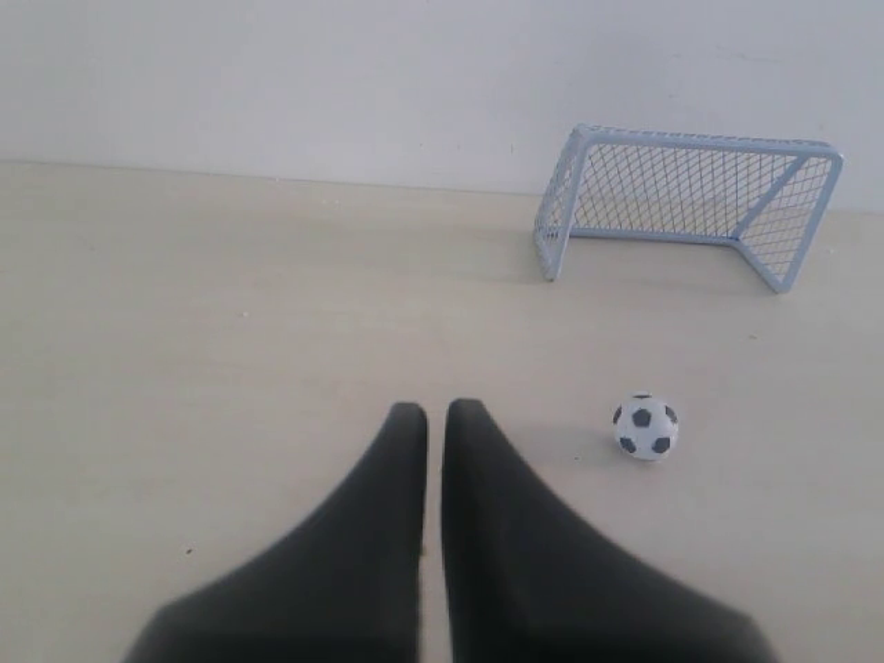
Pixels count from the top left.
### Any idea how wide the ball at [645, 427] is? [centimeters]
Around 3.4 centimeters, I'd say.

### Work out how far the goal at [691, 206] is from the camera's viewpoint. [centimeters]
Depth: 65.1 centimeters.

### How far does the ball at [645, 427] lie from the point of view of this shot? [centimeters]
About 36.9 centimeters.

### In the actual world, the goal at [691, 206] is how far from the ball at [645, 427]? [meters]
I'd say 0.348 meters.

